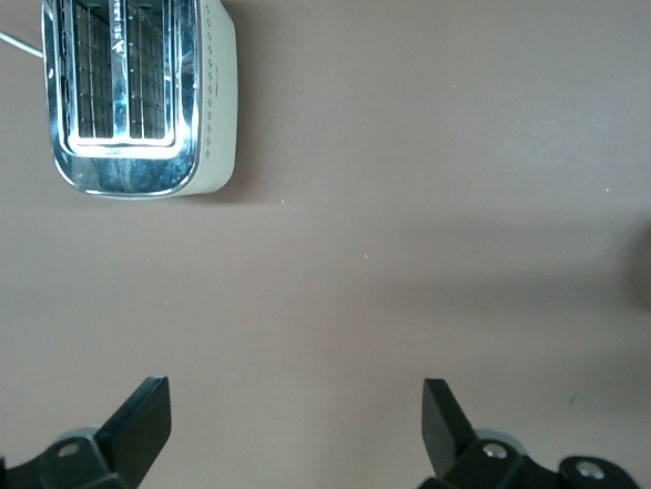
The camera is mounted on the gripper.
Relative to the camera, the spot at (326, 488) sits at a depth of 654 millimeters.
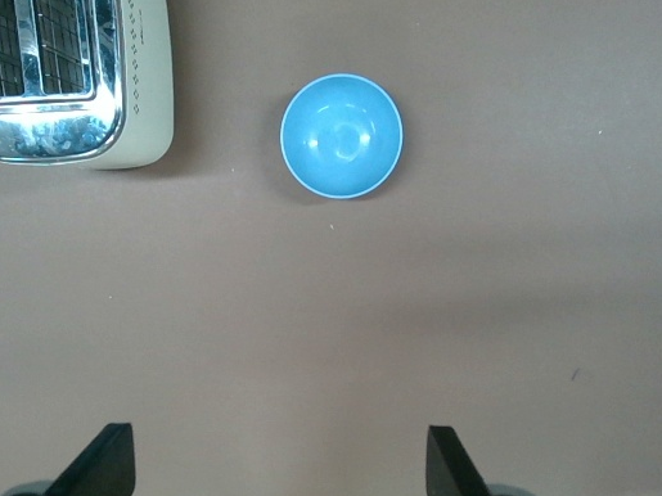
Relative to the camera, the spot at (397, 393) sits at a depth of 647 millimeters.
